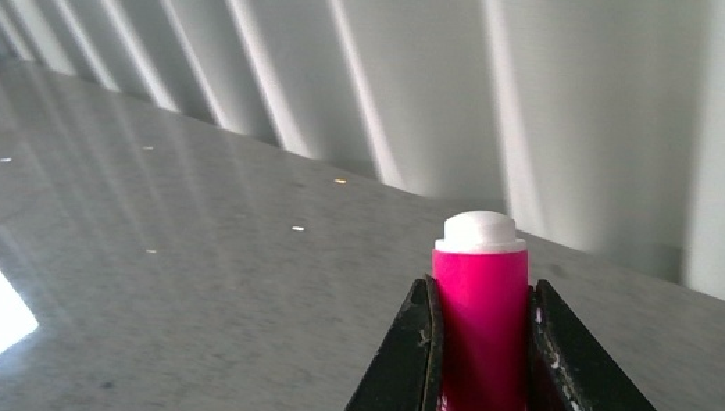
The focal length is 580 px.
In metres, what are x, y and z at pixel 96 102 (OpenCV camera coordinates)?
(-0.403, -0.160, 0.924)

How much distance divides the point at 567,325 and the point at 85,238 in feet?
2.01

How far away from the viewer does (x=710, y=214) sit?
0.34 meters

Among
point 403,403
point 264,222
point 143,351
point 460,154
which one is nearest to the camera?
point 403,403

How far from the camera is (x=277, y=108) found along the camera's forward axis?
0.62m

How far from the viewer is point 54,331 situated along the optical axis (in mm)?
506

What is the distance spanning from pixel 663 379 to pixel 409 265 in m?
0.20

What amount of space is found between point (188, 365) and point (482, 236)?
0.39 m

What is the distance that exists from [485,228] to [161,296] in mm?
463

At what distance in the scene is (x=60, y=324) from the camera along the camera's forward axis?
51.1cm

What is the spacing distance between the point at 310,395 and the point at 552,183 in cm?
22.4

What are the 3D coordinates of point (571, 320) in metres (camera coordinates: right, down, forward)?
(0.030, 0.017, 0.082)

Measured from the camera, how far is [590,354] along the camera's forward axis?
0.249ft

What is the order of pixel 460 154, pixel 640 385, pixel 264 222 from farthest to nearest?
pixel 264 222 → pixel 460 154 → pixel 640 385

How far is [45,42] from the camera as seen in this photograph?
1.03 metres

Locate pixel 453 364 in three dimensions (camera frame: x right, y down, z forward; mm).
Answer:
(15, 25, 92)

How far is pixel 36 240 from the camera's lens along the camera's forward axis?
2.060 feet

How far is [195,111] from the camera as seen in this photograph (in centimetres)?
78.7

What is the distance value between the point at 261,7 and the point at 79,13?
1.477 feet

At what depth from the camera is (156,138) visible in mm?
769

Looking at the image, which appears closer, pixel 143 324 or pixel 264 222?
pixel 143 324

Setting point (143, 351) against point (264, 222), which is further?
point (264, 222)
